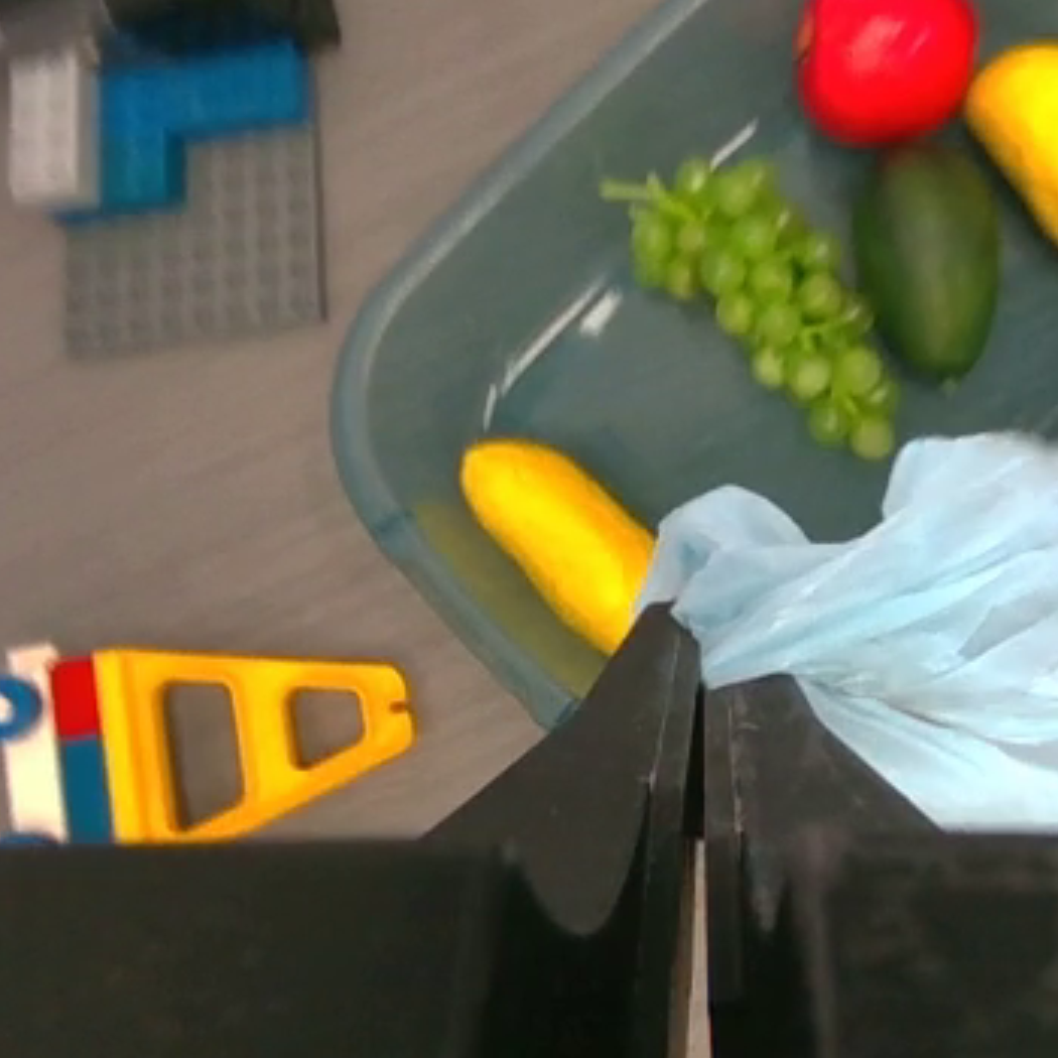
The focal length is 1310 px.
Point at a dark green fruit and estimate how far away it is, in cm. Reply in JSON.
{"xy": [926, 255], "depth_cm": 51.5}
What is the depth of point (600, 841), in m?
0.079
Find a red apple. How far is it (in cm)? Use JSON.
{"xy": [887, 43], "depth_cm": 51.6}
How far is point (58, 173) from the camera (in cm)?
58.4
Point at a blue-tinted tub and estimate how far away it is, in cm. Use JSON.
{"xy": [439, 321], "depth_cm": 53.1}
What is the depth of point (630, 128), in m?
0.538
